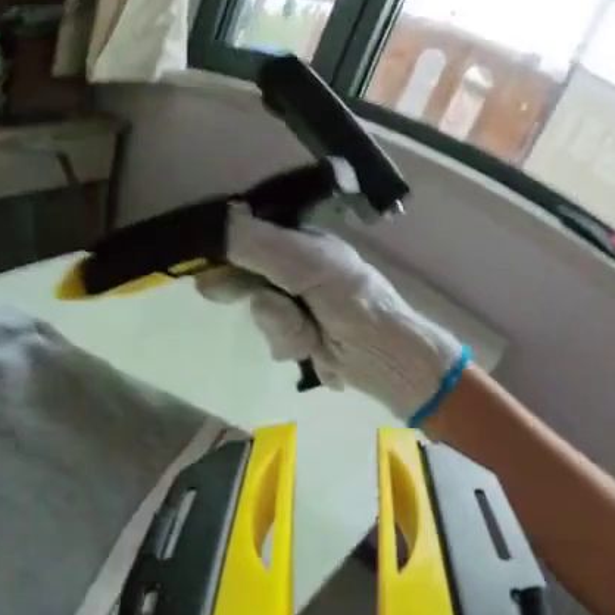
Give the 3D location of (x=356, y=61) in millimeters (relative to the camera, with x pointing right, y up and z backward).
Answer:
(105, 625, -968)

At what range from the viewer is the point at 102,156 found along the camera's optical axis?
1093 mm

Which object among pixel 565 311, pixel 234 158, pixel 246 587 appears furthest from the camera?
pixel 234 158

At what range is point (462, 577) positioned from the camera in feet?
0.203

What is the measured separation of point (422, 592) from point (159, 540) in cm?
5.6

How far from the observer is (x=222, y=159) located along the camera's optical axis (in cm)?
93.0

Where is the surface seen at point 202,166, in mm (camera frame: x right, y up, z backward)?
(-248, 341, -971)

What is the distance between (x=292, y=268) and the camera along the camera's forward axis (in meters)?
0.211

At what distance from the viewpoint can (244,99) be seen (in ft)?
2.796

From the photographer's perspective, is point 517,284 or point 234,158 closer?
point 517,284

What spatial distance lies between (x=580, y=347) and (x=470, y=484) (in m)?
0.640

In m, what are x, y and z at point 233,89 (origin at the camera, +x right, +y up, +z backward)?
(-0.164, 0.483, -0.862)

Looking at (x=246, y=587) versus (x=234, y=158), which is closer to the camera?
(x=246, y=587)

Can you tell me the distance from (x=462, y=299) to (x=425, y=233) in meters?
0.130

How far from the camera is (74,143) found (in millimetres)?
1002

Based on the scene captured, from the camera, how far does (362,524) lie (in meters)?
0.268

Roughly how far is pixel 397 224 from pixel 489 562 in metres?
0.706

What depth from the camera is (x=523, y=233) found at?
0.604 m

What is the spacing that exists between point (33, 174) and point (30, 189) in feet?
0.130

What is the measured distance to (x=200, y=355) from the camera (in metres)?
0.358

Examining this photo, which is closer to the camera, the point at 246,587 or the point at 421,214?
the point at 246,587

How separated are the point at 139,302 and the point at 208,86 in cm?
71.3

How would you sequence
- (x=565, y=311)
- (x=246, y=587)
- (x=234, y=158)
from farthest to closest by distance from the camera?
(x=234, y=158) > (x=565, y=311) > (x=246, y=587)
